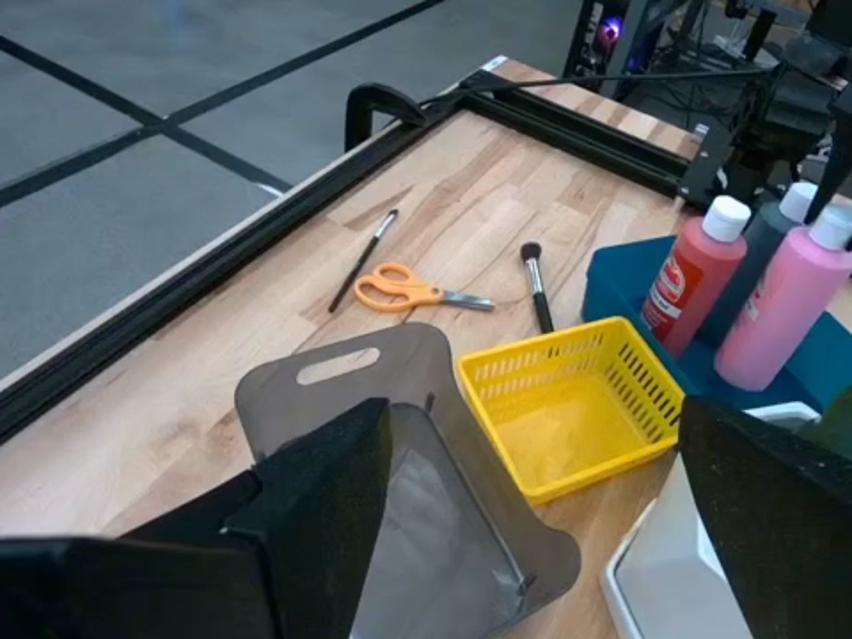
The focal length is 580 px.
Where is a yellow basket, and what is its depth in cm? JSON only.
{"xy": [574, 396], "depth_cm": 47.6}
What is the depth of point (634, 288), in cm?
52.9
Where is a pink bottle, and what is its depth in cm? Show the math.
Location: (812, 267)
Opposite edges: (763, 277), (821, 315)
Apparent span = √((821 - 763)² + (315 - 277)²) = 69 px
True span ≈ 5.0 cm
Depth = focal length × true span / apparent span = 580 × 5.0 / 69 = 42.0 cm
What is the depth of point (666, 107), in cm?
246.0
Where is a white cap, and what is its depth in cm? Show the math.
Location: (728, 213)
Opposite edges: (715, 239), (735, 199)
Apparent span = √((735 - 715)² + (239 - 199)²) = 45 px
True span ≈ 3.1 cm
Depth = focal length × true span / apparent span = 580 × 3.1 / 45 = 40.0 cm
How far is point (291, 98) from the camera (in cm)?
238.7
